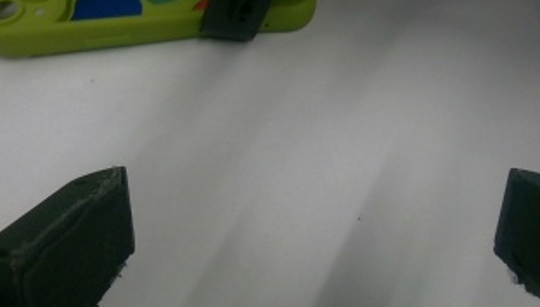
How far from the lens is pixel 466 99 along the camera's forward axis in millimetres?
165

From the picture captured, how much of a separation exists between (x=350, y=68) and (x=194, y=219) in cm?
9.5

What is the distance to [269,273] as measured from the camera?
0.419ft

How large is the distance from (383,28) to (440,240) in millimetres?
104

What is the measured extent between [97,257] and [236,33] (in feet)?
0.400

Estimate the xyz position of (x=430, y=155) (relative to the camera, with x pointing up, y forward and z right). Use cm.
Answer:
(-0.1, 15.1, 6.5)

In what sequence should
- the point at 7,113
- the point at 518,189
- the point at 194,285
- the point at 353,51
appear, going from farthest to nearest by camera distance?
the point at 353,51 → the point at 7,113 → the point at 194,285 → the point at 518,189

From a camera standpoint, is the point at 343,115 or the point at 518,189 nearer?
the point at 518,189

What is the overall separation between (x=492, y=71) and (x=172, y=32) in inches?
5.85

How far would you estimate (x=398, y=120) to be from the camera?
15.8 cm

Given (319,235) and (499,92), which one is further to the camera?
(499,92)

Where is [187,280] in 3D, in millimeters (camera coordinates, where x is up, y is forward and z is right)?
(-42, 126, -27)

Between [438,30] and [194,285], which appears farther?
[438,30]

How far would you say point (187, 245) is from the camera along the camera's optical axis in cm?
13.1

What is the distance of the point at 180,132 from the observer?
151 millimetres

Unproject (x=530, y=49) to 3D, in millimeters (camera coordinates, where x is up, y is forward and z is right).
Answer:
(51, 181, 129)

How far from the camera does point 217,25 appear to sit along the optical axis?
0.540ft

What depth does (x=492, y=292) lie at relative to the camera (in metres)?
0.128

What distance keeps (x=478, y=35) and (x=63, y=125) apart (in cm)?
19.5

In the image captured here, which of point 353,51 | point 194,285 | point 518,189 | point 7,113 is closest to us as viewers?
point 518,189

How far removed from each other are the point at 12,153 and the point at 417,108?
0.164 m

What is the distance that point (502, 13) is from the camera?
0.192 meters

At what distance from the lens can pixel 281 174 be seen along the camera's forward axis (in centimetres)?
14.5
